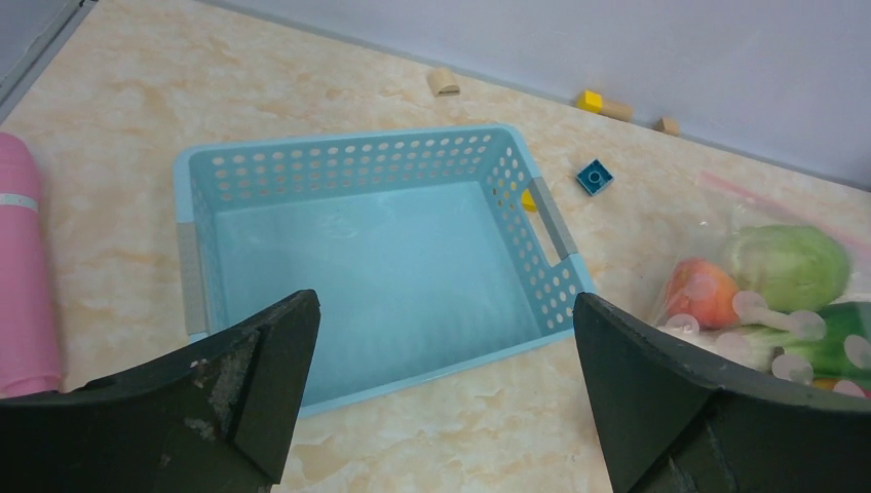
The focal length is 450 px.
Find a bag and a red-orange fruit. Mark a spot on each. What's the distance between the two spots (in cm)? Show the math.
Bag: pixel (765, 282), depth ≈ 40.7 cm
Red-orange fruit: pixel (698, 291), depth ≈ 41.5 cm
Offset across the image ≈ 5.9 cm
Depth offset = 41.5 − 40.7 = 0.8 cm
Total distance = √(offset across the image² + depth offset²) = √(5.9² + 0.8²) = 6.0 cm
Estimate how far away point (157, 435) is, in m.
0.067
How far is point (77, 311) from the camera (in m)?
0.333
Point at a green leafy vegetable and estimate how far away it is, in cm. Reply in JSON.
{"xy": [786, 266], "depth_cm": 40.1}
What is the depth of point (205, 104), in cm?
45.0
